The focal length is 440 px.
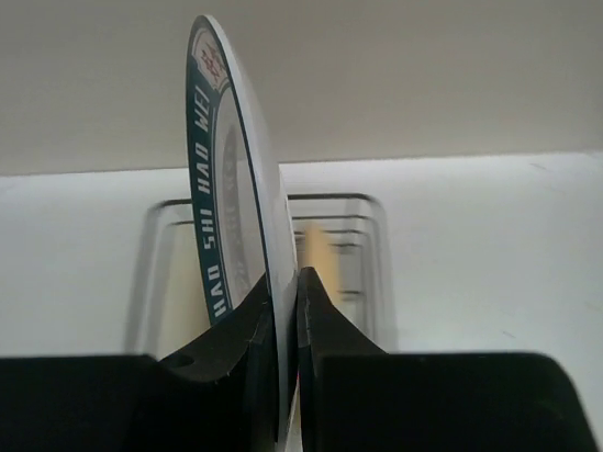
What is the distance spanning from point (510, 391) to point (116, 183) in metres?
0.66

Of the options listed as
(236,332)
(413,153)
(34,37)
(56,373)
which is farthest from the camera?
(413,153)

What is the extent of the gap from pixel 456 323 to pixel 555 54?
1.003 ft

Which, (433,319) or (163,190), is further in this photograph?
(163,190)

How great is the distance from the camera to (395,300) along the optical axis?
51.8cm

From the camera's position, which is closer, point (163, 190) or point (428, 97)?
point (428, 97)

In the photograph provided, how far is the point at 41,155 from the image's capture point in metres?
0.63

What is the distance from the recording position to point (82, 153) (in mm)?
618

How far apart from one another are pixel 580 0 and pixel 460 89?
134mm

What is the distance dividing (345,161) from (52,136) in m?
0.40

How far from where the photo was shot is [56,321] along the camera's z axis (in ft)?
1.79

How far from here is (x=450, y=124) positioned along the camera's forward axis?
0.53 metres

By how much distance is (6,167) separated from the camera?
25.79 inches

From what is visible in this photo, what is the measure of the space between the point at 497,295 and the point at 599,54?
0.28m

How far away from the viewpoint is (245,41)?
0.43 metres

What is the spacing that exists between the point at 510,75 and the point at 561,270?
0.24 m

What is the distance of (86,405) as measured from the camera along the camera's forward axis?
0.104 ft

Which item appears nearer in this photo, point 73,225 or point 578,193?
point 578,193

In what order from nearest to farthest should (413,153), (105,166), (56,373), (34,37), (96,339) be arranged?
(56,373), (34,37), (96,339), (413,153), (105,166)

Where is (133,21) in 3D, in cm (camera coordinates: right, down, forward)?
(-16.2, -19.7, 41.4)

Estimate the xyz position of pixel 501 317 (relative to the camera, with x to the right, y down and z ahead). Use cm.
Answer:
(23.2, 10.6, 50.0)

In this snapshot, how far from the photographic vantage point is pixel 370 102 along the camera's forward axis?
50.4 cm

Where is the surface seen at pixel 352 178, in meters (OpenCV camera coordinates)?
(0.070, -0.066, 0.598)
